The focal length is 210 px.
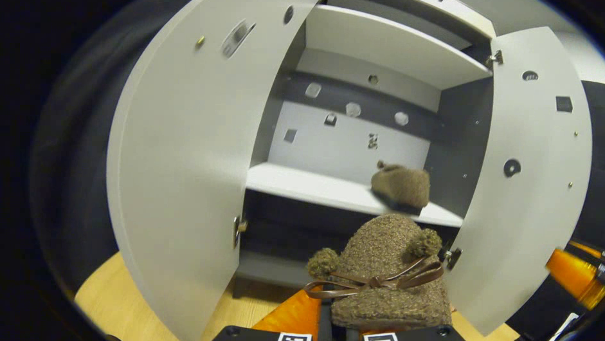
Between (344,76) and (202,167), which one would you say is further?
(344,76)

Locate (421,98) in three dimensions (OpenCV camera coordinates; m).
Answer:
(0.443, -0.332, 0.656)

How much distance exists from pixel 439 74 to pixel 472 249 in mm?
648

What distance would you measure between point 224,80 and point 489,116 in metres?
0.61

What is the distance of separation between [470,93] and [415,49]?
0.800 ft

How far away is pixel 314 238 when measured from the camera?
717mm

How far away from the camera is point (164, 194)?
0.521ft

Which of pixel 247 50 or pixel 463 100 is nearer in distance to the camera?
pixel 247 50

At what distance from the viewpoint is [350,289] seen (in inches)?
3.75

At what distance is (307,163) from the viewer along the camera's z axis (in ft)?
2.40

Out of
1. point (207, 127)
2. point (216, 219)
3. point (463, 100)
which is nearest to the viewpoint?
point (207, 127)

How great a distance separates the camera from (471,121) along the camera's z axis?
447 mm

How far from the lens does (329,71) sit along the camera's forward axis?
657 mm

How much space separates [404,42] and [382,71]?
201mm

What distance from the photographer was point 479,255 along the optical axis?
295mm

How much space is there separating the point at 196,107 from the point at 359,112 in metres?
0.61

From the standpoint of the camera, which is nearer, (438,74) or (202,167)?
(202,167)

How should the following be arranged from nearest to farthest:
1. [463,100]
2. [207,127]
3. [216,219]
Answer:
[207,127], [216,219], [463,100]

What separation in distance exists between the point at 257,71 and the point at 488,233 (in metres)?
0.59

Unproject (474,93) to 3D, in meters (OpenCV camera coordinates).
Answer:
(0.522, -0.299, 0.437)

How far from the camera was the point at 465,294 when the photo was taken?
0.923 feet

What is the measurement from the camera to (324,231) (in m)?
0.78

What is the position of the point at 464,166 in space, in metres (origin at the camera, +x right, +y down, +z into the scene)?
(0.455, -0.024, 0.453)
